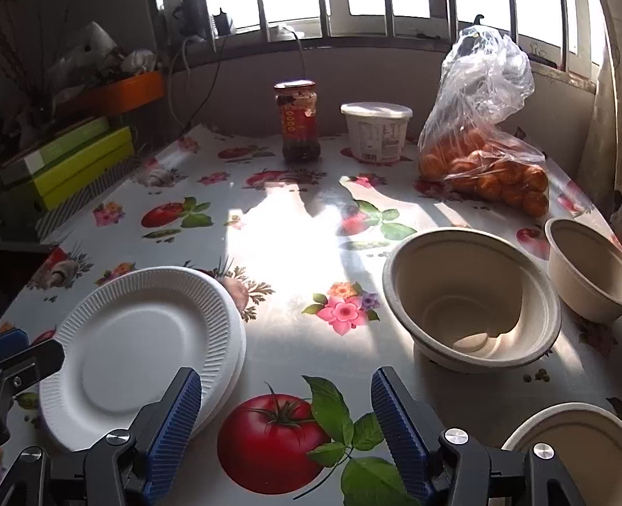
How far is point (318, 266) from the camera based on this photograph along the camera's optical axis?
29.8 cm

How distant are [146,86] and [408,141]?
2.010 feet

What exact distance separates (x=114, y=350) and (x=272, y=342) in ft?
0.43

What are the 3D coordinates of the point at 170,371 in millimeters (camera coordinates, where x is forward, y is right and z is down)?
(197, -98, 82)

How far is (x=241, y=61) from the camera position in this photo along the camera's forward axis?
647 millimetres

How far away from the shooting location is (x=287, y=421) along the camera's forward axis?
17.6cm

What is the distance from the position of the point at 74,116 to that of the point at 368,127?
2.080ft

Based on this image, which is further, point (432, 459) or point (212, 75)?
point (212, 75)

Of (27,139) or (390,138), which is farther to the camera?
(27,139)

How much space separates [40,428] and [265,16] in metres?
0.82

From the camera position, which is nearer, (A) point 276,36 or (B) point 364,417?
(B) point 364,417

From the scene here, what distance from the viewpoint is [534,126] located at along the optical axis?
1.816 feet

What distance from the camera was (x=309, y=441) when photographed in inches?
6.49

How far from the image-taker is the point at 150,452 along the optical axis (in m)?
0.06

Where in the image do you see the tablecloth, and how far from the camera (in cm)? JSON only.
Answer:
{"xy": [284, 258], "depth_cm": 31.0}

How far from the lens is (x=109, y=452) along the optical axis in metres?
0.06

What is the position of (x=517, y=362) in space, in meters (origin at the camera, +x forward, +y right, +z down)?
(0.143, 0.116, 0.056)

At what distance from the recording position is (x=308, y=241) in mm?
331
